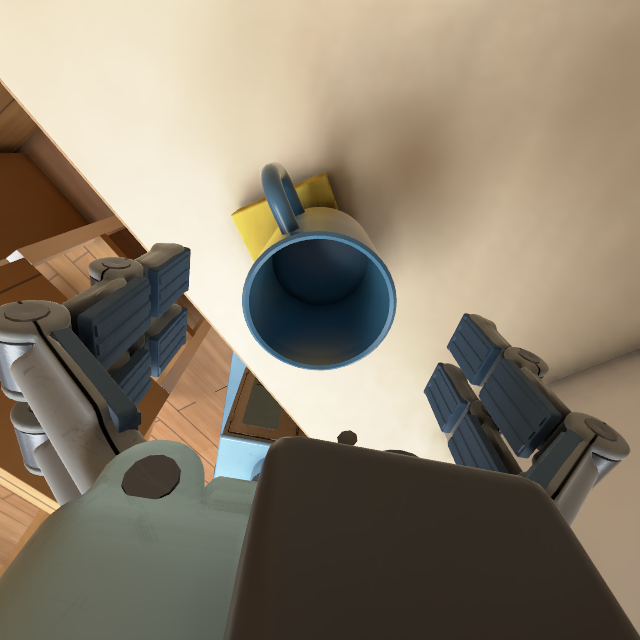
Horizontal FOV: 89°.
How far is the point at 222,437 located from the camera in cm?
83.5

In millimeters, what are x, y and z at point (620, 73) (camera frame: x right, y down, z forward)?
(213, -175, 229)

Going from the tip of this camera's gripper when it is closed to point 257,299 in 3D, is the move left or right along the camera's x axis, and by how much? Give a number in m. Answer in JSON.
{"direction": "left", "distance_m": 0.041}

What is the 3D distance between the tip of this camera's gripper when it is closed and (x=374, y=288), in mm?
95

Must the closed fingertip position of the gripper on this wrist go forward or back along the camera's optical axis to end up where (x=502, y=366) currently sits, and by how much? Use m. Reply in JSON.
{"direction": "back", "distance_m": 0.036}

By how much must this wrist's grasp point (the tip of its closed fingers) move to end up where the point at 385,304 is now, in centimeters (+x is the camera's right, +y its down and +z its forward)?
(4.0, -1.3, 4.9)

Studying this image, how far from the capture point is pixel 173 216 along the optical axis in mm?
280

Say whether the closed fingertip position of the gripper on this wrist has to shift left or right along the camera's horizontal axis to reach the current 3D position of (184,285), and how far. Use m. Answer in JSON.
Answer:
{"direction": "left", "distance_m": 0.056}

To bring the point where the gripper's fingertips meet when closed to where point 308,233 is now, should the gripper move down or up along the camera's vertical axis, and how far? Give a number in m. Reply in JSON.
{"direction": "up", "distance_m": 0.048}

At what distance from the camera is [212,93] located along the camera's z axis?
0.237 meters

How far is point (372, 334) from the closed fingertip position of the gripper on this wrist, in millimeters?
66

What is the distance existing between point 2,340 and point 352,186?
248 millimetres

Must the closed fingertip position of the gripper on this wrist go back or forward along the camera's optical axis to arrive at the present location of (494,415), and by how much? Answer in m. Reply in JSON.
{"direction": "back", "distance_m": 0.037}

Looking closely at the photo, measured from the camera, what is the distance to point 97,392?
60 mm

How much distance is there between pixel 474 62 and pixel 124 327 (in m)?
0.280

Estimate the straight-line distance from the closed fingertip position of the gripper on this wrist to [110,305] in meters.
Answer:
0.086

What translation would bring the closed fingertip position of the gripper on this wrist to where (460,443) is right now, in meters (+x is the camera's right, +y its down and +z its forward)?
(0.055, 0.045, -0.022)

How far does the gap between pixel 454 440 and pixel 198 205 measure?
25.9 cm

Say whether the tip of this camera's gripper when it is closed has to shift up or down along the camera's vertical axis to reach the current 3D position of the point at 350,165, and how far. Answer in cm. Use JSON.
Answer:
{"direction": "up", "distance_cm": 12.7}

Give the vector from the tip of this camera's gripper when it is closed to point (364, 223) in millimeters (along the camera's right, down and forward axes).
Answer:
(38, -87, 131)
